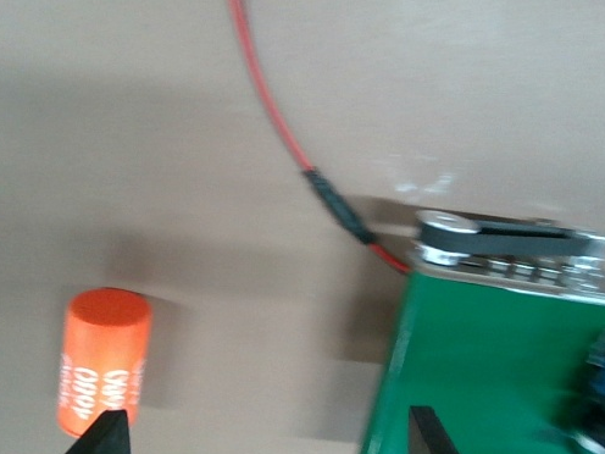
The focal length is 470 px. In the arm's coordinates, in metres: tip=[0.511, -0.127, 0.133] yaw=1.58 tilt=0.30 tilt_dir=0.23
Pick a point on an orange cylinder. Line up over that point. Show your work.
Orange cylinder: at (106, 320)
Going straight down, the gripper lands at: (268, 254)
Error right in the picture ≈ -0.092 m
Error up in the picture ≈ -0.020 m
Picture right, in the arm's axes = (cos(yaw), sin(yaw)) = (cos(1.58), sin(1.58)) = (-0.009, 1.000)
Picture up, in the arm's axes = (-sin(yaw), cos(yaw)) = (-1.000, -0.009)
Move = error right * picture right + error up * picture up = -0.092 * (-0.009, 1.000) + (-0.020) * (-1.000, -0.009) = (0.021, -0.092) m
Goal = tip + move = (0.511, -0.127) + (0.021, -0.092) = (0.532, -0.219) m
Distance to move = sqrt(0.021^2 + (-0.092)^2) = 0.094 m
Already lined up (within 0.02 m)? 0.094 >= 0.02, so no
